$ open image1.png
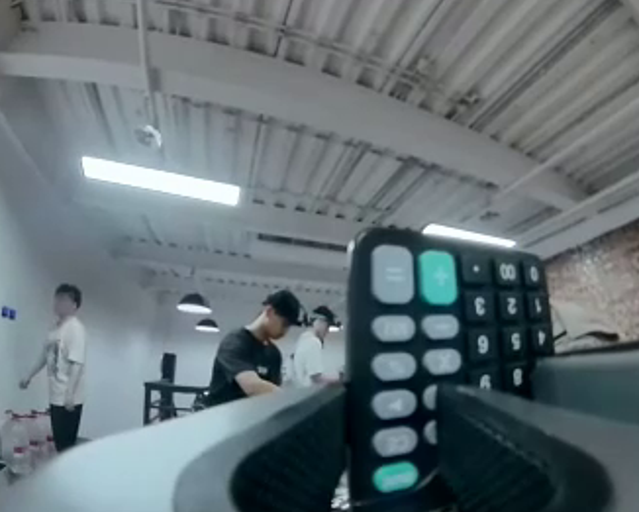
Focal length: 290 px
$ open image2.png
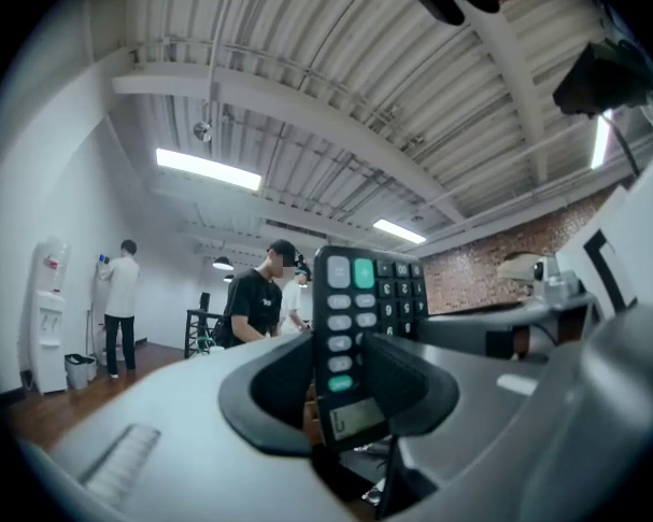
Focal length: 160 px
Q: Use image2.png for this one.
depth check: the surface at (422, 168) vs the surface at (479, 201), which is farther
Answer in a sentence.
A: The surface at (479, 201) sits farther back.
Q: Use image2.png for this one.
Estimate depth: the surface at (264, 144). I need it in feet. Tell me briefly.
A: Close to 5.5 ft.
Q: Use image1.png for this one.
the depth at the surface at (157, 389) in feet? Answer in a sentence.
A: I'd estimate 9.3 ft.
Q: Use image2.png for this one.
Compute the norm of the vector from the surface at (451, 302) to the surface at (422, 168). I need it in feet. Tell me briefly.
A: Roughly 8.8 ft.
